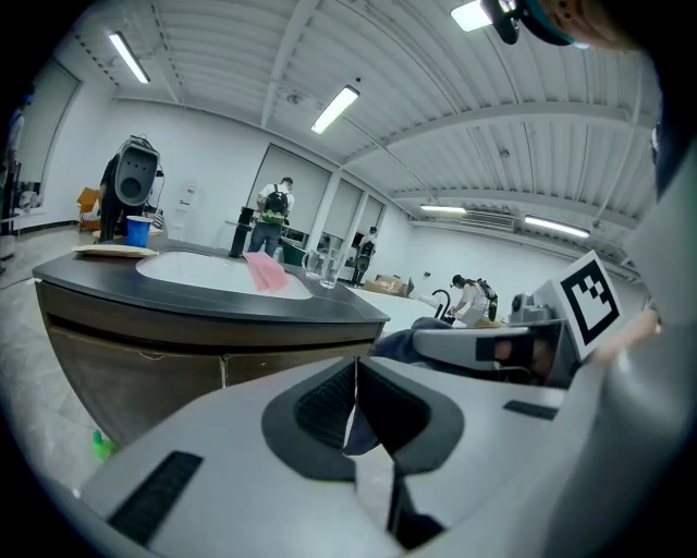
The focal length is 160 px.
(1) the cloth at 265,273 or point 436,174 nearer to camera
Solution: cloth at 265,273
(2) How far back from the lens is point 225,327 in m? Digits only.
Solution: 0.22
(3) Is it point 381,325 or point 222,181 that's closer to the camera?
Solution: point 381,325
(4) How far from the camera would you say point 426,352 is in m? Digits only.
Solution: 0.14
(5) Looking at this photo, what's the depth of point 393,270 in m? Digits only.
Solution: 5.33
(6) What's the camera's distance to point 268,228 in m? Digits only.
Solution: 2.17
(7) Distance of the cloth at 265,273 relative to point 426,352 in m? Digits only.
Solution: 0.57
